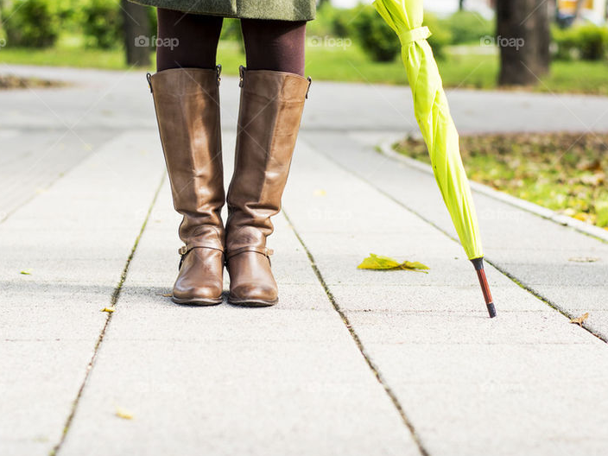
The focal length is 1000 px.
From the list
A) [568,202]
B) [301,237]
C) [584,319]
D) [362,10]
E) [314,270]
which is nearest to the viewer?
[584,319]

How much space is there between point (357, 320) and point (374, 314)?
95 mm

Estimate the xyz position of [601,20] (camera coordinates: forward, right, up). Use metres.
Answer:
(53.89, 16.07, 11.22)

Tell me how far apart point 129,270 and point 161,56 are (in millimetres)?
825

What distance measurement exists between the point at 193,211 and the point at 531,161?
5.02m

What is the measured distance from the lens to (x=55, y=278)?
134 inches

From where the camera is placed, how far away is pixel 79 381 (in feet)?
7.54

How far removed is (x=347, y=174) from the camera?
6507 mm

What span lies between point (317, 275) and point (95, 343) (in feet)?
3.64

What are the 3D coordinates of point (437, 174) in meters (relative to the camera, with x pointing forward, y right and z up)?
(2.96, 0.40, 0.16)

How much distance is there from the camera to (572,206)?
5.61 m

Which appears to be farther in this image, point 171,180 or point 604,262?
point 604,262

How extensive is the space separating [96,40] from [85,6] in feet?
2.93

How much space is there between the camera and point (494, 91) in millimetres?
15830

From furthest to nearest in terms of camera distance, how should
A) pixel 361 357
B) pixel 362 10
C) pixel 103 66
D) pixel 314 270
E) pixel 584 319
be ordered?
pixel 362 10 > pixel 103 66 > pixel 314 270 > pixel 584 319 > pixel 361 357

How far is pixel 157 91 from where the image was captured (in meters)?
3.13

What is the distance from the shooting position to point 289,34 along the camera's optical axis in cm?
312

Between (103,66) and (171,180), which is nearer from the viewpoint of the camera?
(171,180)

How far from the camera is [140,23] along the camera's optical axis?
18.1 metres

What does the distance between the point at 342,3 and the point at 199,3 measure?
166ft

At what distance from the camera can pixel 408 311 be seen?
9.96ft

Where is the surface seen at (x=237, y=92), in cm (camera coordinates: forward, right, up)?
(1288, -85, 174)

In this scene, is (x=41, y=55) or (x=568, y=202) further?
(x=41, y=55)
